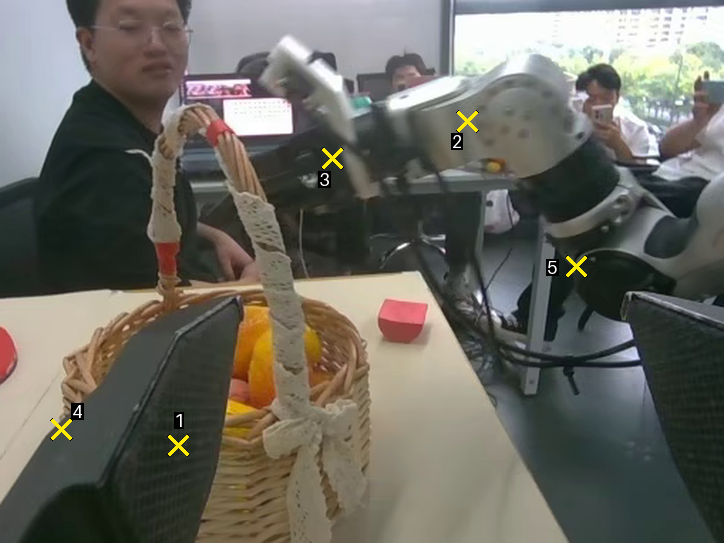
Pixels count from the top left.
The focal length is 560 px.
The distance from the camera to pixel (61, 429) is 62 mm.
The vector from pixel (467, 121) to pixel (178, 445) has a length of 307 mm.
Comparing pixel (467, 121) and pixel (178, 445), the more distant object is pixel (467, 121).
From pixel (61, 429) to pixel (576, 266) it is 371 mm.
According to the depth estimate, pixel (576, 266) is 385 mm from the camera.
